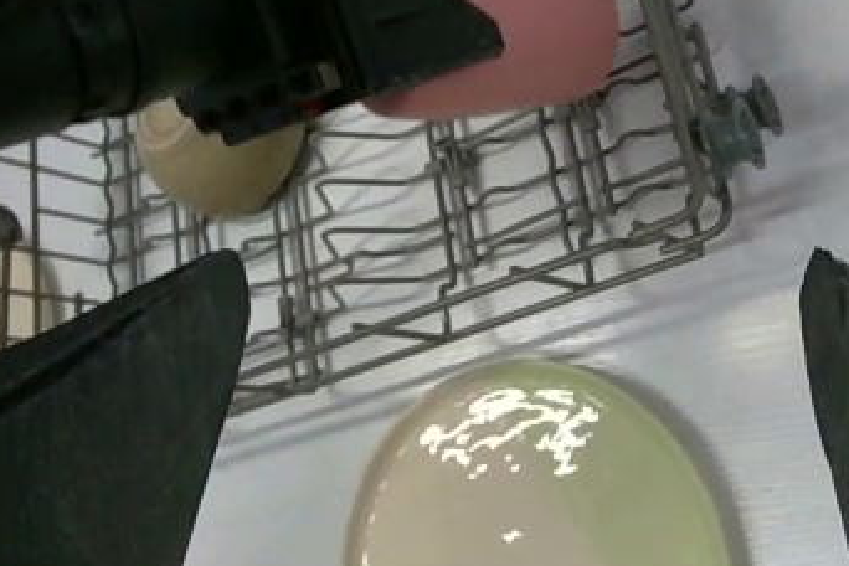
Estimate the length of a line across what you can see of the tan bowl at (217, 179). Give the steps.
Actual size ≈ 8.8 cm
Opposite edges: (137, 148), (288, 178)
Apparent size = √((288 − 137)² + (178 − 148)²) = 154 px
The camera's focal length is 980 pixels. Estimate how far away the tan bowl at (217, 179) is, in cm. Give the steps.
Depth = focal length × actual size ÷ apparent size = 980 × 8.8 ÷ 154 = 56.0 cm
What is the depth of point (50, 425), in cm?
9.4
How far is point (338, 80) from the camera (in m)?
0.317
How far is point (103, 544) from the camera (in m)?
0.105
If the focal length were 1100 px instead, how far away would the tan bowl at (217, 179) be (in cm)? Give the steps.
Depth = focal length × actual size ÷ apparent size = 1100 × 8.8 ÷ 154 = 62.9 cm
